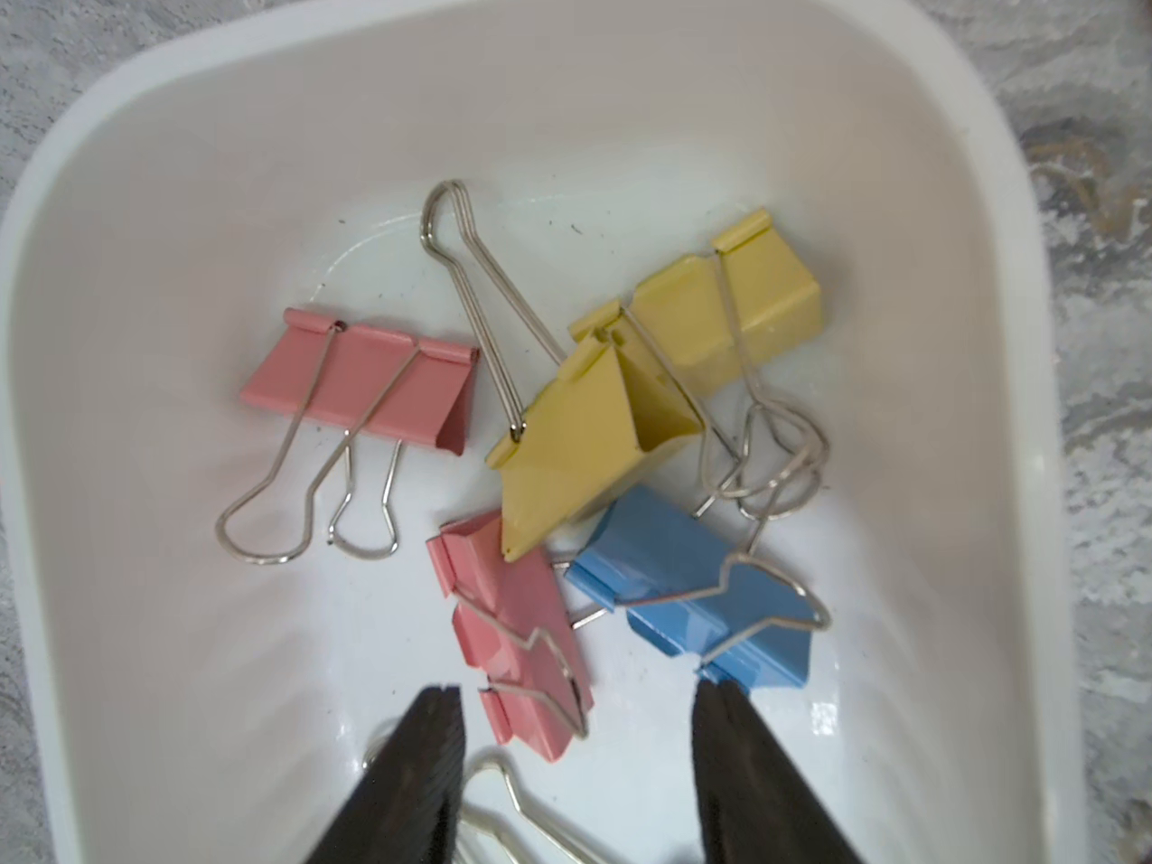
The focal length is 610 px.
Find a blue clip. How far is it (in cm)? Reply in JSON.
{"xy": [734, 612], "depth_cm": 13.7}
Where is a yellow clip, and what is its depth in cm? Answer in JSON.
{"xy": [679, 307], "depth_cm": 13.1}
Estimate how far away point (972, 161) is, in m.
0.08
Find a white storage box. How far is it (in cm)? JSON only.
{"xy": [198, 706], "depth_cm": 14.9}
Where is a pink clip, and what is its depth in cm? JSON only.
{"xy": [511, 612], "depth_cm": 13.9}
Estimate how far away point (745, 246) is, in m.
0.13
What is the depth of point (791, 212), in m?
0.14
